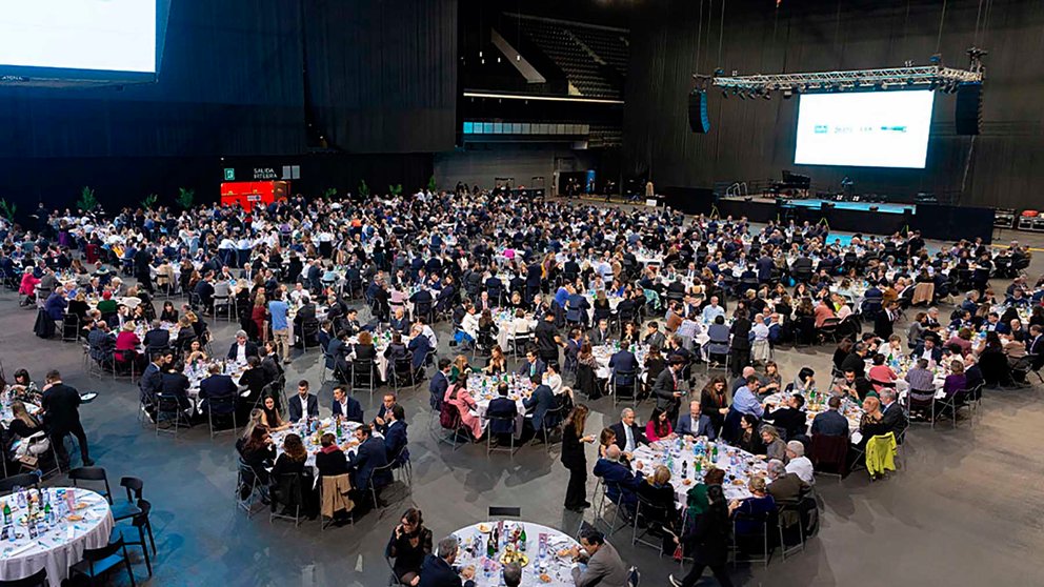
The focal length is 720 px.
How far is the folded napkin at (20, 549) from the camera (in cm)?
658.2
